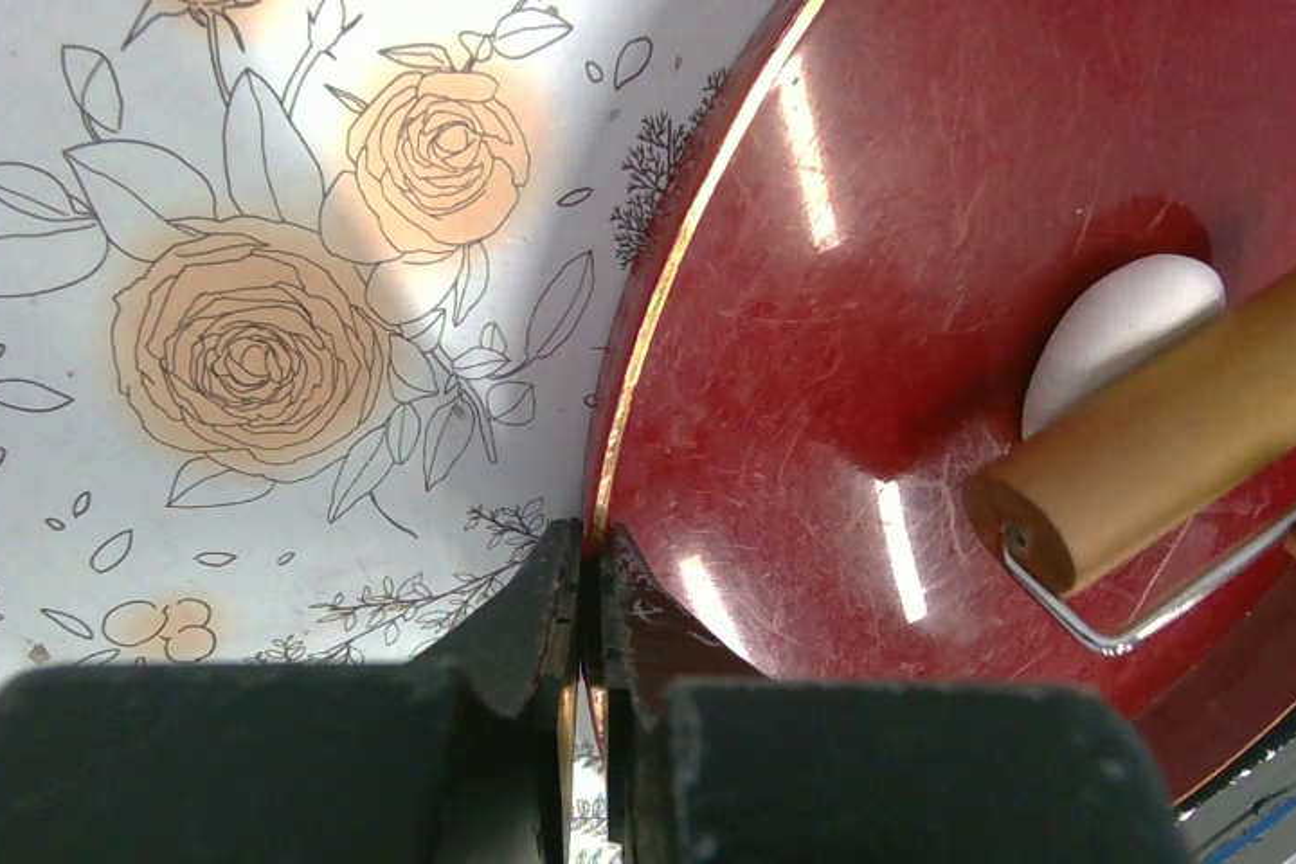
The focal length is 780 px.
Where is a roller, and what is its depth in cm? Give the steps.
Pixel: (1217, 405)
Endpoints: (1151, 360), (1233, 484)
Size in pixels = sqrt((1233 - 1151)^2 + (484 - 360)^2) = 149 px
Actual size: about 2.7 cm
Depth = focal length * actual size / size in pixels = 780 * 2.7 / 149 = 14.1 cm
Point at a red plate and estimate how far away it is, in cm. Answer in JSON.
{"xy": [958, 152], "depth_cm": 13.9}
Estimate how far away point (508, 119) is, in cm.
11.8
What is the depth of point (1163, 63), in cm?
14.7
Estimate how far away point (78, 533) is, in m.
0.120
